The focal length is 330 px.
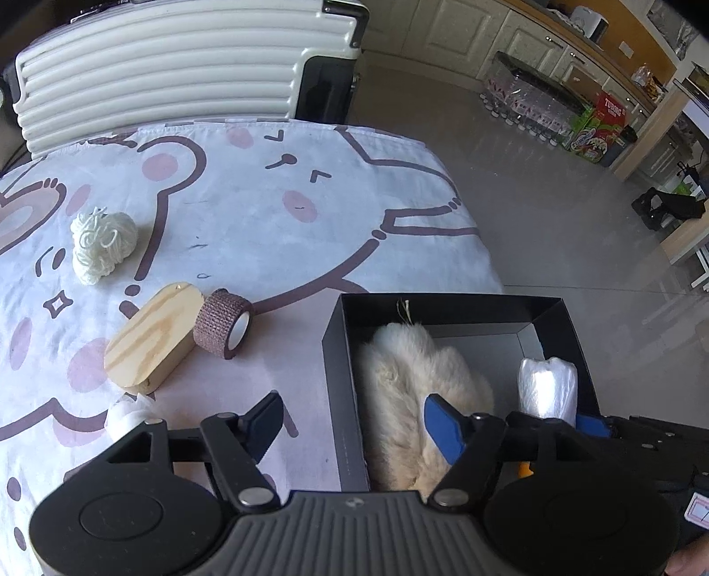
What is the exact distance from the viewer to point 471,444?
0.268ft

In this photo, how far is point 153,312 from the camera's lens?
20.5 centimetres

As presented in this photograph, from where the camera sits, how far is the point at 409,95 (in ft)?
2.963

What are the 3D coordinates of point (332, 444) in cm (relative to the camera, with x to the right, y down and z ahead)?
(-1.4, 8.3, 21.6)

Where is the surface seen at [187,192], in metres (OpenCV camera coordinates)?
(-0.169, -0.133, 0.287)

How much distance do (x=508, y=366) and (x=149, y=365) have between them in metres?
0.290

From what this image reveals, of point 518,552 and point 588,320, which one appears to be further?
point 588,320

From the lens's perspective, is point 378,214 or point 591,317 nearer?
point 378,214

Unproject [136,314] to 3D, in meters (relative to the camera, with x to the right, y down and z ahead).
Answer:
(-0.156, -0.006, 0.202)

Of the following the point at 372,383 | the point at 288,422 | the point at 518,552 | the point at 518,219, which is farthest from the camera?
the point at 518,219

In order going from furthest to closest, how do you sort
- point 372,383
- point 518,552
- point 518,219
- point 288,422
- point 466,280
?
point 518,219, point 466,280, point 288,422, point 372,383, point 518,552

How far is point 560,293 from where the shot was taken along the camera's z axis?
0.619 m

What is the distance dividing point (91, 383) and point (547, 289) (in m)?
0.750

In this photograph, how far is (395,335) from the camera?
0.667ft

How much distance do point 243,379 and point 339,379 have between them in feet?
0.246

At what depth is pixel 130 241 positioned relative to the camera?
23.0cm

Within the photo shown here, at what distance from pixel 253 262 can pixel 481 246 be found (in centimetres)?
25.0

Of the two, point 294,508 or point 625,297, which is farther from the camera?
point 625,297

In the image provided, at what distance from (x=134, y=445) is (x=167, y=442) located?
1.2cm

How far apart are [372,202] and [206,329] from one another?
221 millimetres

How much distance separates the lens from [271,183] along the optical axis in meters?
0.315

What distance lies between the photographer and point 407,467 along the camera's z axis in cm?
15.5

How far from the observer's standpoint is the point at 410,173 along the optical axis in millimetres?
376
